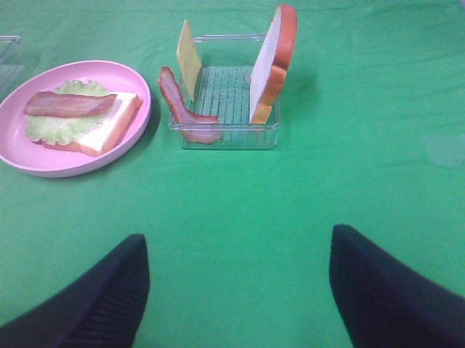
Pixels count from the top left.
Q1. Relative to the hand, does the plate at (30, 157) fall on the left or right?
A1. left

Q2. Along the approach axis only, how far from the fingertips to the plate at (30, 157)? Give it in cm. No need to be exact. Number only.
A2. 34

